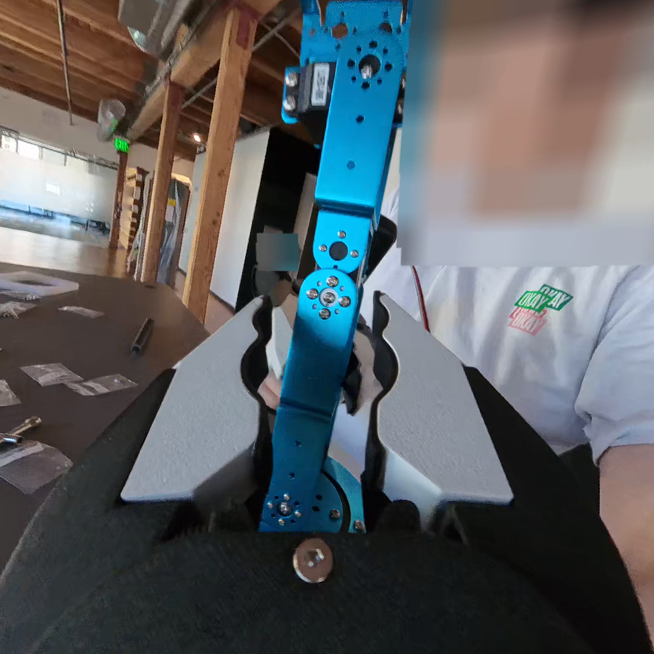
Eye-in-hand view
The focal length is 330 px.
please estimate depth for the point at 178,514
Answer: approximately 6.0 centimetres
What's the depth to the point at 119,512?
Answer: approximately 6.0 centimetres
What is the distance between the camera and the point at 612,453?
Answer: approximately 25.9 centimetres
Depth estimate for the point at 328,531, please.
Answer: approximately 15.5 centimetres
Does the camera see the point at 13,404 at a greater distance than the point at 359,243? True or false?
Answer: true
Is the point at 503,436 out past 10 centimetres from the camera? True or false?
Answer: false
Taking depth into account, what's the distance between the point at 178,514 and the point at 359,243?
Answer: approximately 11.5 centimetres
